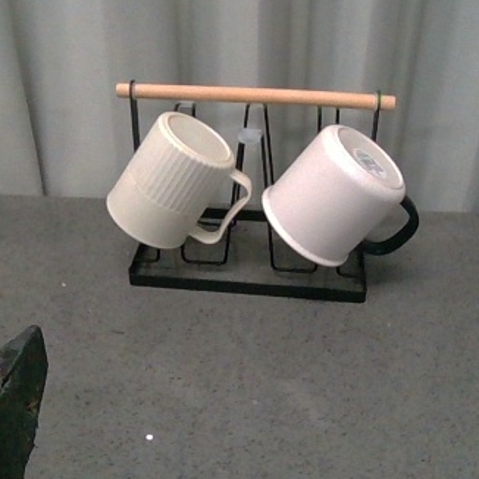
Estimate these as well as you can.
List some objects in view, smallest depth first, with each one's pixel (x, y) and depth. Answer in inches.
1. white mug: [343, 184], 17.8 in
2. white mug: [160, 196], 19.1 in
3. black metal rack: [250, 257], 23.3 in

